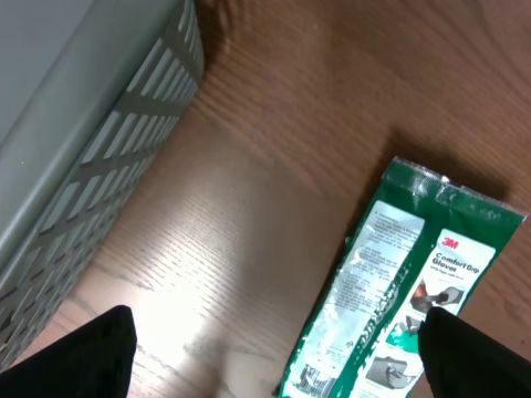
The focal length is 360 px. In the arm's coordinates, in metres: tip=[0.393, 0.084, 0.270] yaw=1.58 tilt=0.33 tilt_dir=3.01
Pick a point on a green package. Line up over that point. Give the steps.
Green package: pixel (435, 230)
Going straight down, the gripper lands at: (261, 196)
Offset right in the picture ≈ 0.166 m
Offset up in the picture ≈ -0.027 m
Picture right, in the arm's axes = (cos(yaw), sin(yaw)) = (cos(1.58), sin(1.58)) = (-0.009, 1.000)
Picture up, in the arm's axes = (-sin(yaw), cos(yaw)) = (-1.000, -0.009)
Move = offset right × picture right + offset up × picture up = 0.166 × (-0.009, 1.000) + (-0.027) × (-1.000, -0.009) = (0.026, 0.166) m
Target = tip + move = (0.393, 0.084) + (0.026, 0.166) = (0.419, 0.250) m
Length of the move = √(0.026² + 0.166²) = 0.168 m
Already lined up (within 0.02 m)? 0.168 ≥ 0.02, so no
